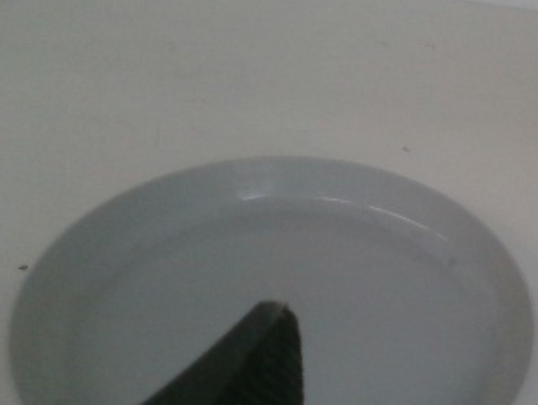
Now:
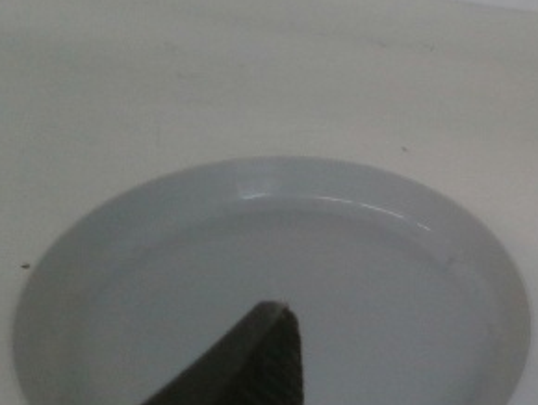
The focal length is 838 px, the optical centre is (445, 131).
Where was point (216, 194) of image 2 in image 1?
[215, 194]
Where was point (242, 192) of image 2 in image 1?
[241, 192]
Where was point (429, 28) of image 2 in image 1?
[430, 27]
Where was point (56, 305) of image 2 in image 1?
[54, 307]
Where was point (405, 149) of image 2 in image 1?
[406, 149]
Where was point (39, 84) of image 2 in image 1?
[38, 84]
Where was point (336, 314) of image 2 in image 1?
[337, 316]
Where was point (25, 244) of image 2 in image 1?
[22, 245]
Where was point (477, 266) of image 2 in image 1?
[479, 267]
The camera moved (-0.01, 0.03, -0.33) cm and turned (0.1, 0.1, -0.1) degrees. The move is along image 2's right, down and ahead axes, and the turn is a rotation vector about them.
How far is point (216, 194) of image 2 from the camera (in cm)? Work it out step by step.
Same point in image 1: (215, 194)
Lens distortion: small
Without the rotation = (215, 194) rotated by (-0.1, -0.1, 0.1) degrees = (213, 195)
Parallax in x = 213 − 216 = -3 px, too small to triangulate
Estimated depth ≈ 37.6 cm
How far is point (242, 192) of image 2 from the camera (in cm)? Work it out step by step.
Same point in image 1: (241, 192)
Lens distortion: small
Without the rotation = (241, 192) rotated by (-0.1, -0.1, 0.1) degrees = (239, 193)
Parallax in x = 239 − 242 = -3 px, too small to triangulate
Estimated depth ≈ 38.1 cm
